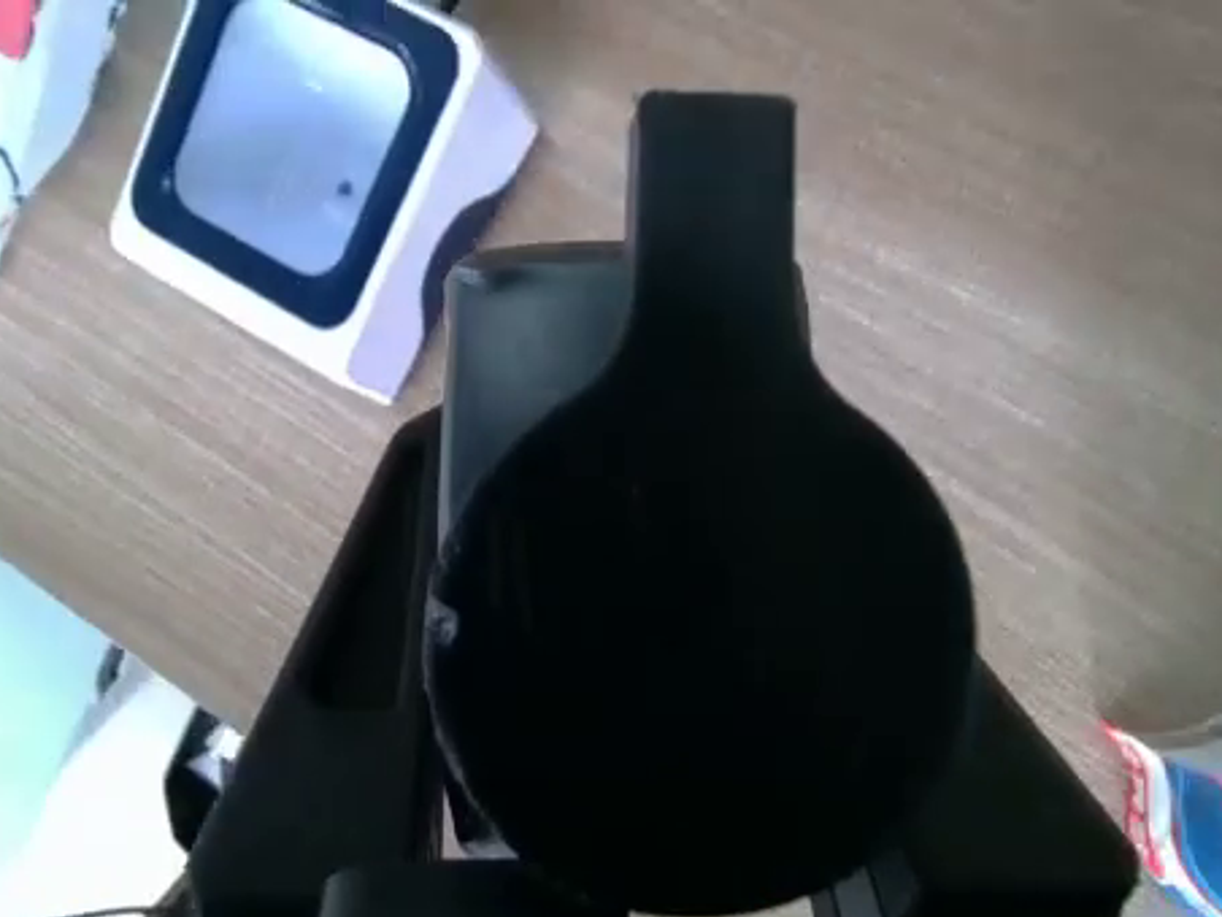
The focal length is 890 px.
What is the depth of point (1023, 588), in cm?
26.4
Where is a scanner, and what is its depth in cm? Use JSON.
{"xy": [317, 150], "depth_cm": 25.0}
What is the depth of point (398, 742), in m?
0.08
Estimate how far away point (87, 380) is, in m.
0.34
